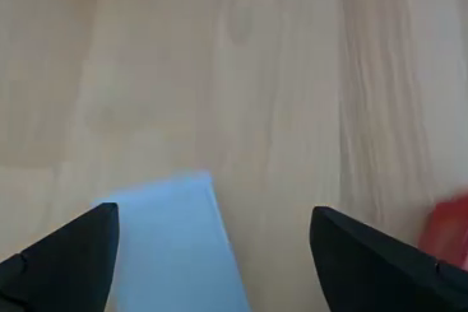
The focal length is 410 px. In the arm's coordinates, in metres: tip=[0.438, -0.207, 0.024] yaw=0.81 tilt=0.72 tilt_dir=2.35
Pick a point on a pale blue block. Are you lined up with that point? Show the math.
Pale blue block: at (177, 268)
Spot straight below the gripper: (206, 235)
Offset right in the image: about -0.009 m
Offset up in the image: about -0.010 m
Image right, in the arm's axes = (cos(yaw), sin(yaw)) = (cos(0.81), sin(0.81)) = (0.689, 0.724)
Image up, in the arm's axes = (-sin(yaw), cos(yaw)) = (-0.724, 0.689)
Move = offset right * image right + offset up * image up = -0.009 * (0.689, 0.724) + (-0.010) * (-0.724, 0.689) = (0.001, -0.013) m
Goal = tip + move = (0.438, -0.207) + (0.001, -0.013) = (0.439, -0.220) m
Length of the move = sqrt(0.001^2 + (-0.013)^2) = 0.013 m
Lined up (within 0.02 m)? 0.013 < 0.02, so yes
